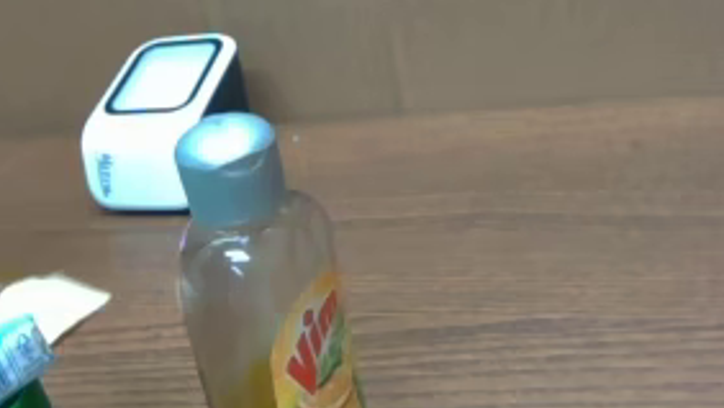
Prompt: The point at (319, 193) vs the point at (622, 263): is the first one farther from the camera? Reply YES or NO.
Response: YES

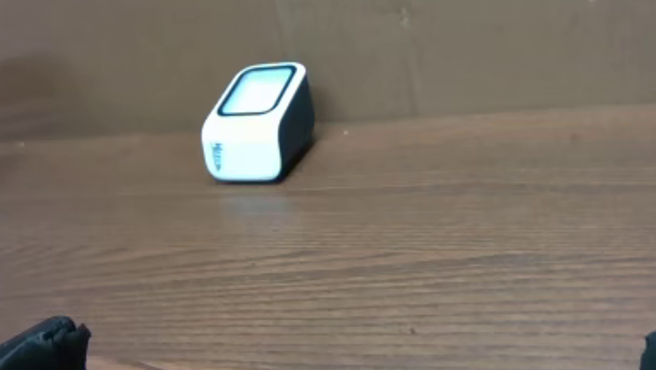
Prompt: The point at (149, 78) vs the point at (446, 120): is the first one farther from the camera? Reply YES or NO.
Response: YES

